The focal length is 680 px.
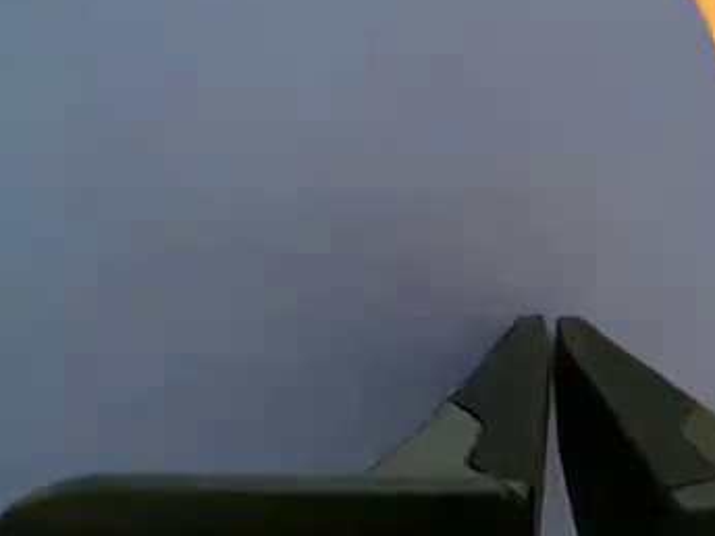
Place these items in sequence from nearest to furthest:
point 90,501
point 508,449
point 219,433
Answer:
1. point 90,501
2. point 508,449
3. point 219,433

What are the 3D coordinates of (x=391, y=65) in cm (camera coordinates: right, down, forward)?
(0.5, -3.1, 10.2)

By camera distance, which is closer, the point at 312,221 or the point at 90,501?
the point at 90,501

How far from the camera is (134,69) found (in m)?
0.098

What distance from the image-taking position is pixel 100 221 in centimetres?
9.6

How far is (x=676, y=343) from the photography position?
98 millimetres

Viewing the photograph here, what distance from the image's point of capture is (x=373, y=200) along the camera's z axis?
101mm

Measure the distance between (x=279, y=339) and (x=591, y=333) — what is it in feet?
0.145

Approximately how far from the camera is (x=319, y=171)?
0.329 ft

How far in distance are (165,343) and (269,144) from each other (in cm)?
3.1

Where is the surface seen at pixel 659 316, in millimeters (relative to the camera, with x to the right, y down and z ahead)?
(47, 8, 98)

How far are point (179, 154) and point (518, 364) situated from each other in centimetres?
5.4

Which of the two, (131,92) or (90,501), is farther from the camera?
(131,92)

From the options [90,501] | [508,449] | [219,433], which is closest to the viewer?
[90,501]

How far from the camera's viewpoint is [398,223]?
0.100 m

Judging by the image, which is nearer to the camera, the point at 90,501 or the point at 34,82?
the point at 90,501

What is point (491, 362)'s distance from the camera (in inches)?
3.39

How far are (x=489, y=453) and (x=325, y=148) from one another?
0.177 ft

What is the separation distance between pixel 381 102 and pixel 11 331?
5.8 centimetres

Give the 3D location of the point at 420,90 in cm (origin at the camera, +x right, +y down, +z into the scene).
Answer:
(1.0, -2.7, 10.2)

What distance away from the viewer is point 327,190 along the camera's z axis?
0.329 ft

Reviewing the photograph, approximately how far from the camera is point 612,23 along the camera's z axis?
10.6cm

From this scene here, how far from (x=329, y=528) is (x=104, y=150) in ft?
0.245
